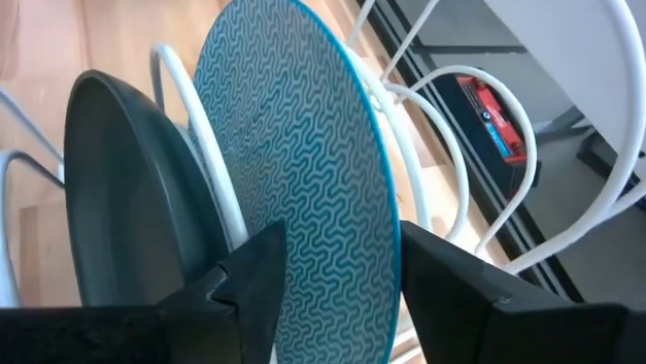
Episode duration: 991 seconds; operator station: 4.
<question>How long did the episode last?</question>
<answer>The episode lasted 991 seconds.</answer>
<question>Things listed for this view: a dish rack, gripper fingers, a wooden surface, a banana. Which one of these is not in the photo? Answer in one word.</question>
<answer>Banana</answer>
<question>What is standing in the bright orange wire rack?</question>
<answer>The wire rack is white, not orange; dishes stand in it.</answer>
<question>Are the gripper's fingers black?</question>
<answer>Yes, they are black.</answer>
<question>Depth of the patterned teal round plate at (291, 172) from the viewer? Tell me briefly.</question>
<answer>The patterned teal round plate at (291, 172) sits about 109 millimetres away.</answer>
